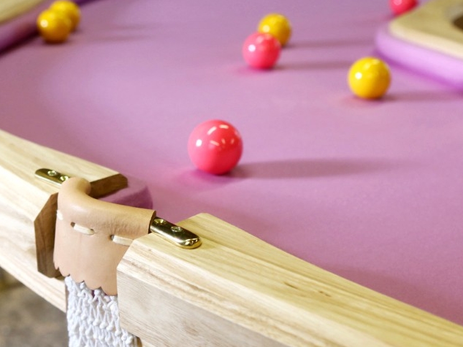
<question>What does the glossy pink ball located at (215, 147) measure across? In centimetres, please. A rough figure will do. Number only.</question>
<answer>5</answer>
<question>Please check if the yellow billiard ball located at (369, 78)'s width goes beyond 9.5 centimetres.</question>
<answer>No.</answer>
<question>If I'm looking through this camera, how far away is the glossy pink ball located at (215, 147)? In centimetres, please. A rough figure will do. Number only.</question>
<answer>99</answer>
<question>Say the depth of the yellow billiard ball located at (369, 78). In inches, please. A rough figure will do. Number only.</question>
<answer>47</answer>
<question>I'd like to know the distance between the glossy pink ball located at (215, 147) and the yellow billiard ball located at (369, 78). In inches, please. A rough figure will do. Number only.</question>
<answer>11</answer>
